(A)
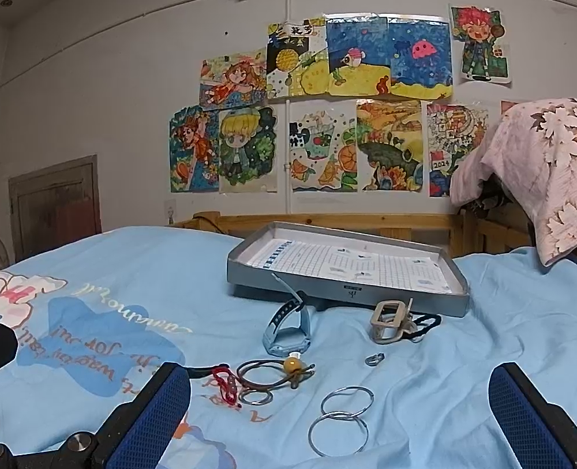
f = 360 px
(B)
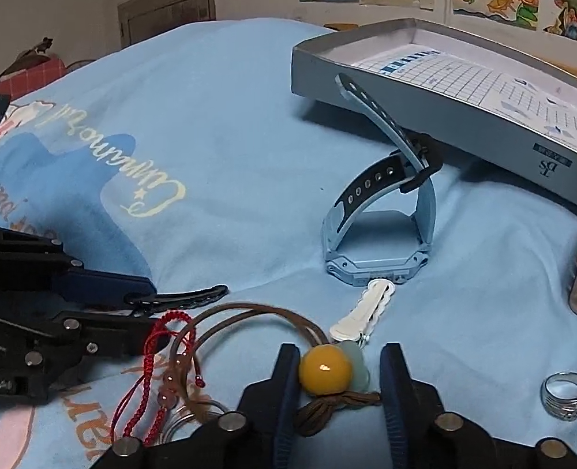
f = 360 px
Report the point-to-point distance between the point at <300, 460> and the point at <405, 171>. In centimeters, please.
11.9 centimeters
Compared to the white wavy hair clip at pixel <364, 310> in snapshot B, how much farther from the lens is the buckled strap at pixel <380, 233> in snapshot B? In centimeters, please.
3.4 centimeters
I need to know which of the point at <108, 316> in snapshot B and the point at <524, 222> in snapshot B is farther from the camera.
the point at <524, 222> in snapshot B
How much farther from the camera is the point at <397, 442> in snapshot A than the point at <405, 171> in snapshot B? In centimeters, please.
7.1 centimeters
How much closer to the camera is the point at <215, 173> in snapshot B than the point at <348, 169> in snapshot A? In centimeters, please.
111.8 centimeters
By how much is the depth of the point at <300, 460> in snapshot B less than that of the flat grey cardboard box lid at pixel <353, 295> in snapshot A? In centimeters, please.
36.0 centimeters
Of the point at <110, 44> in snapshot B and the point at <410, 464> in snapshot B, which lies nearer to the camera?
the point at <410, 464> in snapshot B
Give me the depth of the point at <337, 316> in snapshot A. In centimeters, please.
45.6 centimeters
